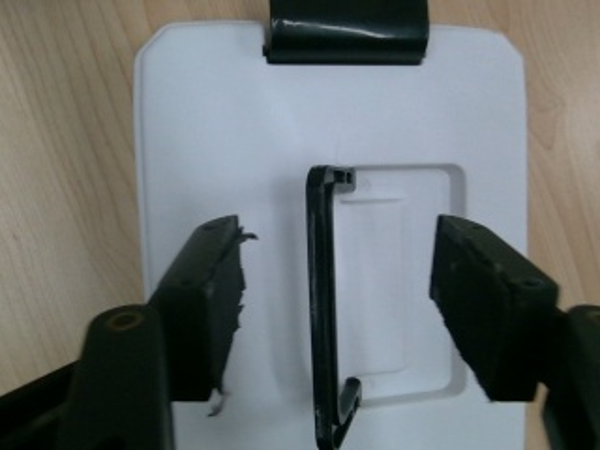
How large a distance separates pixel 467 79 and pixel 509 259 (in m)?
0.130

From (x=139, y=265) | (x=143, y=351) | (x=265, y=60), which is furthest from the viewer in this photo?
(x=139, y=265)

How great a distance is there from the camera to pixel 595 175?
8.78 inches

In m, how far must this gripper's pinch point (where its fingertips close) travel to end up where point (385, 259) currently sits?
0.081

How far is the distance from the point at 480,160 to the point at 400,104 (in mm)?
46

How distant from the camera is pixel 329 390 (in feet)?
0.480

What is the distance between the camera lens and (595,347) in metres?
0.061

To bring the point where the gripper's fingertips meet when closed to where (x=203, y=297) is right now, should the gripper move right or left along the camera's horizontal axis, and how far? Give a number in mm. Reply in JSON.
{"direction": "left", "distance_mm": 27}

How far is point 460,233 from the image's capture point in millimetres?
93

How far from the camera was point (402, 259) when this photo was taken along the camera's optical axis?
0.618 feet

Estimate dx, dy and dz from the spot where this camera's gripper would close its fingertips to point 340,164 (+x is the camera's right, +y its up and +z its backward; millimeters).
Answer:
(7, 33, -65)

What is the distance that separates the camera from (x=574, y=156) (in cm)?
22.1

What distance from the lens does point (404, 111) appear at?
17.9 cm

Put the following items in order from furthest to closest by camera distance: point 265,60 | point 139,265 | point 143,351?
point 139,265
point 265,60
point 143,351

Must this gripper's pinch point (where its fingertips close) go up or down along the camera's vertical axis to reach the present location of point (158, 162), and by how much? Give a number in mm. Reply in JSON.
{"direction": "up", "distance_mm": 32}

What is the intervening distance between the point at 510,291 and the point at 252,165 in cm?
12.1

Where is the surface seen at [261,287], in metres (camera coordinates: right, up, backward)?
(-0.016, -0.027, -0.175)

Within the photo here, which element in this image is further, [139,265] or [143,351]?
[139,265]

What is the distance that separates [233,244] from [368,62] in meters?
0.118

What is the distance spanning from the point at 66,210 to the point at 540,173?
24.1cm

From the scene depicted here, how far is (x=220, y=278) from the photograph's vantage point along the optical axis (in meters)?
0.081

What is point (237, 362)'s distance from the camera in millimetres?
175

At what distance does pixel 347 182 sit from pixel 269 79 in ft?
0.178

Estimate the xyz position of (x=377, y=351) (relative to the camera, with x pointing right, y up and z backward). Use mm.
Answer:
(36, -59, -190)

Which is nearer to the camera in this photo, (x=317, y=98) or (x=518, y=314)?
(x=518, y=314)

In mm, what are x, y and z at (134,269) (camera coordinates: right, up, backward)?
(-79, -21, -194)
